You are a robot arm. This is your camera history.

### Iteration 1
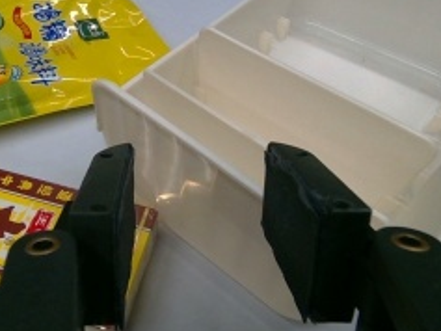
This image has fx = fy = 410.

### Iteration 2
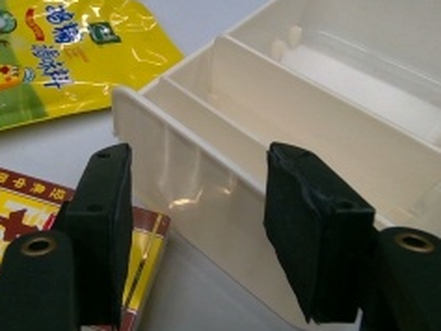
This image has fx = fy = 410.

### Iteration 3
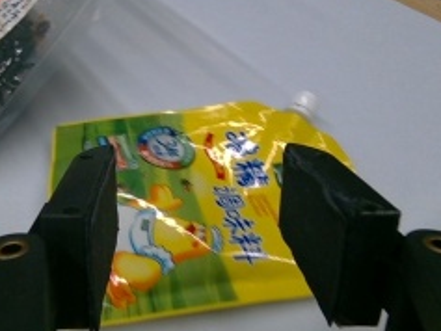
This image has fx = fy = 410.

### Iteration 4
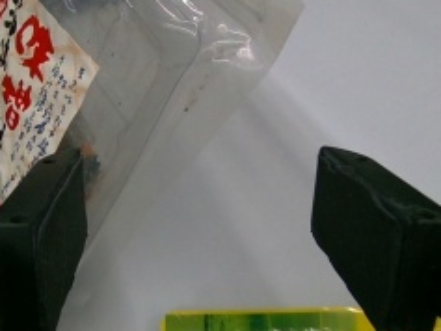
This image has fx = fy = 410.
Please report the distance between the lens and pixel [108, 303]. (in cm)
23.2 cm
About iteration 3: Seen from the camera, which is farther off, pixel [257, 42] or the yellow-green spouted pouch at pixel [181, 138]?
pixel [257, 42]
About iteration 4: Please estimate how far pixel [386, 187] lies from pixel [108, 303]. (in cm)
19.3 cm
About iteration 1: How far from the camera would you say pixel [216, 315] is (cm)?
19.1 cm
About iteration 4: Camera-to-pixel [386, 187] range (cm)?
8.4 cm
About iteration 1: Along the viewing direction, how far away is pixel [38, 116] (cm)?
24.9 cm
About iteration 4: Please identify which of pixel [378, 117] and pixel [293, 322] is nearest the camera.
pixel [293, 322]
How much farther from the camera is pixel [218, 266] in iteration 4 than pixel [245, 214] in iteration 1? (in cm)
10.3 cm
